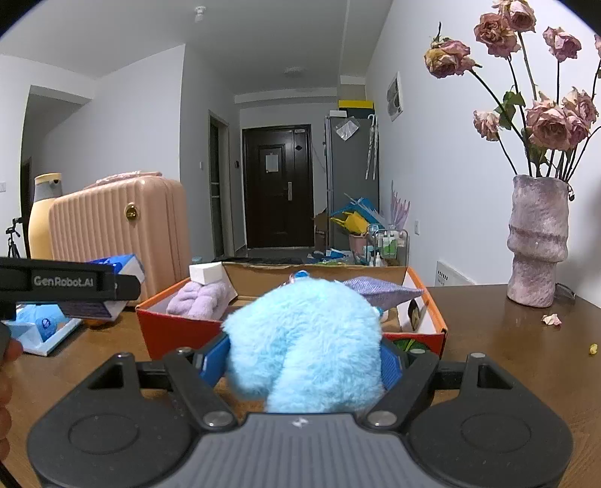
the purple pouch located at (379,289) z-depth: 0.263 m.
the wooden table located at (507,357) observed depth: 0.263 m.
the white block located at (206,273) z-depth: 0.315 m.
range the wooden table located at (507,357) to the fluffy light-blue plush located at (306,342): 0.301 m.
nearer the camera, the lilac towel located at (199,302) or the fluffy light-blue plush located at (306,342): The fluffy light-blue plush.
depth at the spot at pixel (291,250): 4.645 m.
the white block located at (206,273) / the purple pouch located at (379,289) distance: 0.195 m.
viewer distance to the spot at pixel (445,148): 1.155 m.
